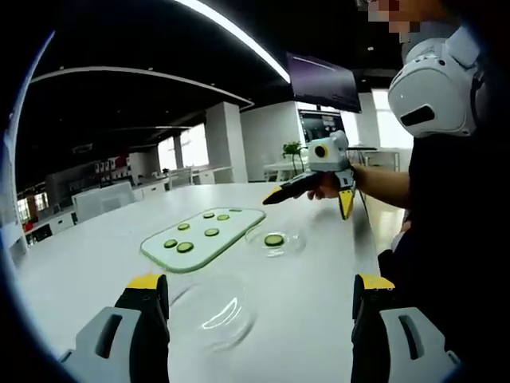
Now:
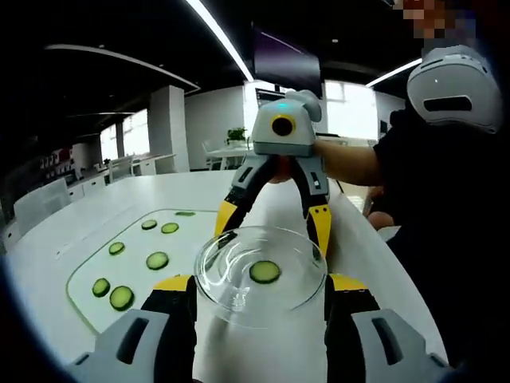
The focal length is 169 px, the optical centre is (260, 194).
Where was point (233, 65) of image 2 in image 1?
[281, 80]
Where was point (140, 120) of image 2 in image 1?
[198, 134]
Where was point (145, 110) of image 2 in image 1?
[202, 125]
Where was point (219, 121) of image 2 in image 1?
[275, 135]
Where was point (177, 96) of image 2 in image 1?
[232, 112]
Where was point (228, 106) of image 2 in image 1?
[282, 120]
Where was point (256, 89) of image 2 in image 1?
[299, 110]
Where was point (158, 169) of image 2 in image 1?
[217, 180]
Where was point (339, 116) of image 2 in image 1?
[389, 125]
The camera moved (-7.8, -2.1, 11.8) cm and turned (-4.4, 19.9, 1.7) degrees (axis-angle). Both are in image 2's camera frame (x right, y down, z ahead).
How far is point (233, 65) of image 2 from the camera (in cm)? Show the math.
In image 1: (281, 80)
Lens distortion: too large to triangulate
Estimated depth ≈ 316.3 cm
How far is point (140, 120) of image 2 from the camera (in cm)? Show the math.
In image 1: (198, 134)
Lens distortion: too large to triangulate
Estimated depth ≈ 393.0 cm
